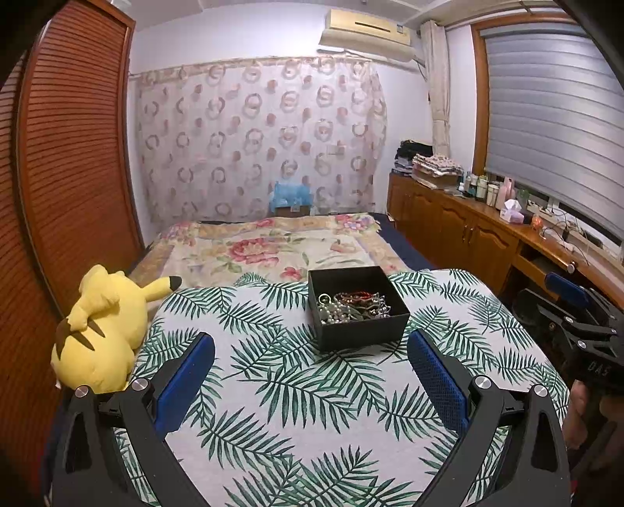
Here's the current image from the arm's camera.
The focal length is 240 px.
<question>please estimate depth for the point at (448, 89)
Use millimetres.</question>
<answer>About 1489 mm.</answer>
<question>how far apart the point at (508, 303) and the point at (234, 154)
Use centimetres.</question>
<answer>About 239.5 cm.</answer>
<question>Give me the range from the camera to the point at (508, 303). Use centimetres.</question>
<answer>Maybe 115.3 cm.</answer>
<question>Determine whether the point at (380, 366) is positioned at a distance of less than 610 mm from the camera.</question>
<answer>yes</answer>
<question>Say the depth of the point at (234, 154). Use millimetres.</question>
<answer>About 1859 mm.</answer>
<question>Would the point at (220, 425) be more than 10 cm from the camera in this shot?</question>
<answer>yes</answer>
